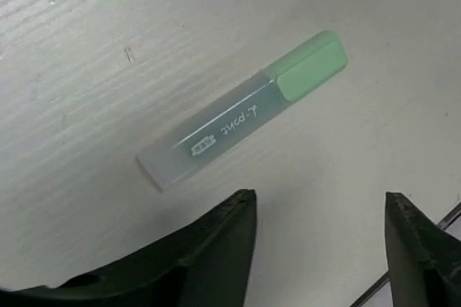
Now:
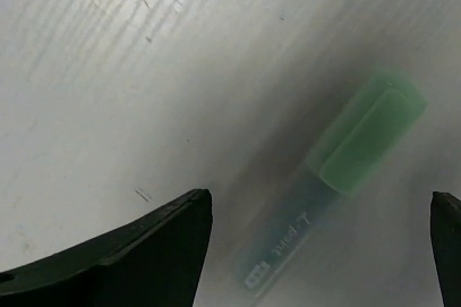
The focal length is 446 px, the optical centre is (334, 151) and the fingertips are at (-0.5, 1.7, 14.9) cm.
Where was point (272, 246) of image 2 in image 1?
[222, 125]
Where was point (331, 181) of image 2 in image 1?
[283, 89]
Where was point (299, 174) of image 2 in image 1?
[258, 76]
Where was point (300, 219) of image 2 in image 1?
[250, 110]
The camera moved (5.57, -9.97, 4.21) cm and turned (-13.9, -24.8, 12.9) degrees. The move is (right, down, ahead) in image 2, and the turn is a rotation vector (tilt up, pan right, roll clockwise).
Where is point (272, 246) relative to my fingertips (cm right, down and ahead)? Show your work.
In image 1: (222, 125)
Lens distortion: small
With the camera's turn undone = (222, 125) rotated by (13.9, 24.8, -12.9) degrees = (401, 18)
Shift in y = 18 - 246 = -228 px
Pixels from centre = 18 - 151 = -133 px
Depth = (focal length * move down - pixels from centre * move ahead) / shift = (446 * (-9.97) - (-133) * 4.21) / (-228) = (-4446.62 - (-559.93)) / (-228) = -3886.69 / (-228) = 17.0 cm
Right of the camera = (x - centre x) * depth / focal length = (272 - 334) * 17.0 / 446 = -2.4 cm
Down from the camera = (y - centre y) * depth / focal length = (246 - 151) * 17.0 / 446 = 3.6 cm
From the fingertips = (right, down, depth) - fingertips = (-2.4, 3.6, 17.0) - (-0.5, 1.7, 14.9) = (-1.9, 1.9, 2.1) cm
Between the fingers? no
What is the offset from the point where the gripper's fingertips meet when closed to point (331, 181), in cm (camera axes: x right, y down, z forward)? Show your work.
In image 1: (283, 89)
Lens distortion: small
With the camera's turn undone = (283, 89) rotated by (13.9, 24.8, -12.9) degrees = (456, -42)
Shift in y = -42 - 181 = -223 px
Pixels from centre = -42 - 151 = -193 px
Depth = (focal length * move down - pixels from centre * move ahead) / shift = (446 * (-9.97) - (-193) * 4.21) / (-223) = (-4446.62 - (-812.53)) / (-223) = -3634.09 / (-223) = 16.3 cm
Right of the camera = (x - centre x) * depth / focal length = (331 - 334) * 16.3 / 446 = -0.1 cm
Down from the camera = (y - centre y) * depth / focal length = (181 - 151) * 16.3 / 446 = 1.1 cm
From the fingertips = (right, down, depth) - fingertips = (-0.1, 1.1, 16.3) - (-0.5, 1.7, 14.9) = (0.4, -0.6, 1.4) cm
Between the fingers? maybe
